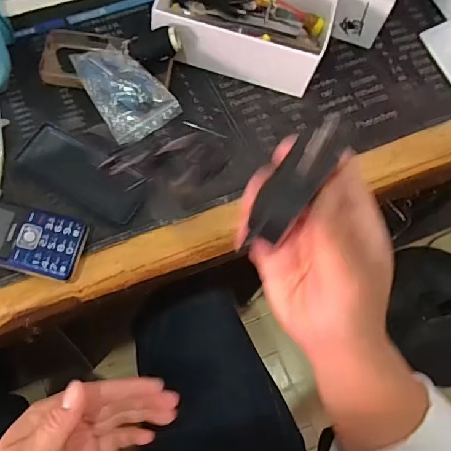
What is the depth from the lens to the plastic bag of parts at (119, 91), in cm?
43.2
